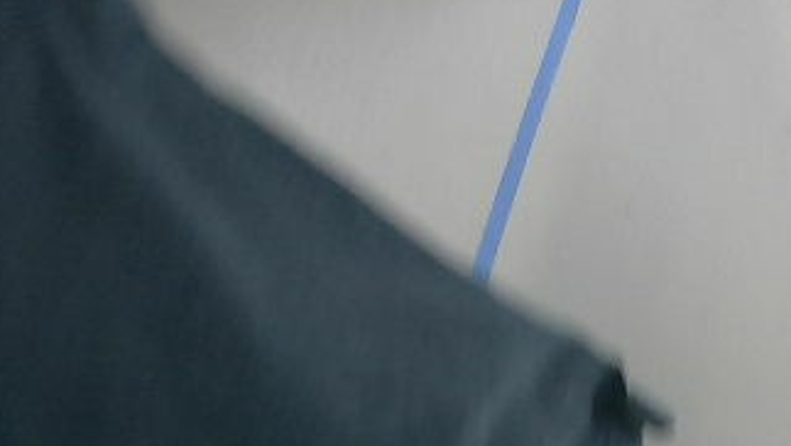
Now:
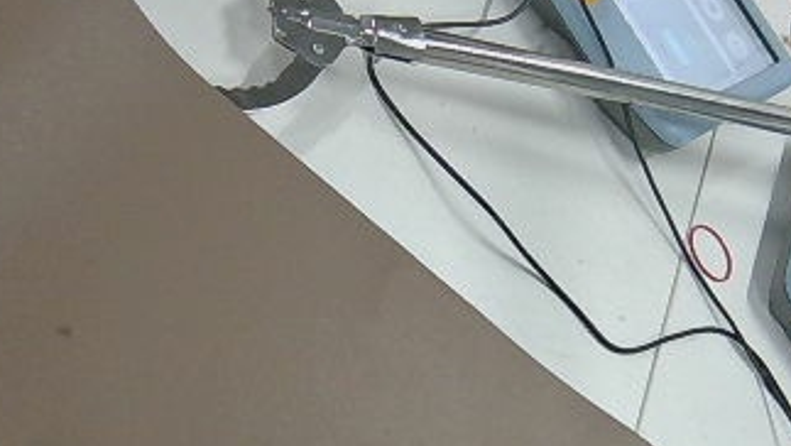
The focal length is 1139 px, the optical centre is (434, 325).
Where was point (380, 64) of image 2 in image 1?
out of view
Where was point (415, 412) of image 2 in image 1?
out of view
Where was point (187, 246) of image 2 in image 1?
out of view
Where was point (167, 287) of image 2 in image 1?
out of view
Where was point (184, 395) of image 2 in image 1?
out of view
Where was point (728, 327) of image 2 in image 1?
out of view
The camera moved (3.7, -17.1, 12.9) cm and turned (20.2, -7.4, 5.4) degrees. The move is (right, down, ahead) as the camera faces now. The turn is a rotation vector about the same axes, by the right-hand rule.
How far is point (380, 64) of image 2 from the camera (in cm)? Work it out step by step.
In image 1: out of view, so can't triangulate
Depth ≈ 63.3 cm
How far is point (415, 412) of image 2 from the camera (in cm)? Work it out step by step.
In image 1: out of view, so can't triangulate
Depth ≈ 40.0 cm
